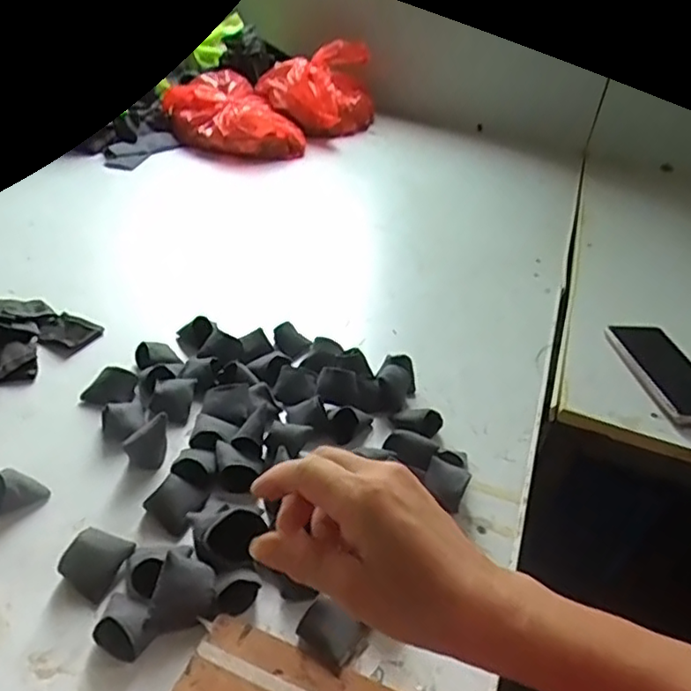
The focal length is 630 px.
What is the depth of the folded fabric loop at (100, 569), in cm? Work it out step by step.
Edge pixels: (122, 538), (84, 596)
Actual size: about 4.8 cm
Apparent size = sqrt((122 - 84)^2 + (596 - 538)^2) = 69 px
Depth = focal length * actual size / apparent size = 630 * 4.8 / 69 = 43.8 cm
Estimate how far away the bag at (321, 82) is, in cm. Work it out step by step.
Edge pixels: (255, 89), (367, 89)
Actual size: about 21.3 cm
Apparent size = 367 - 255 = 112 px
Depth = focal length * actual size / apparent size = 630 * 21.3 / 112 = 119.8 cm
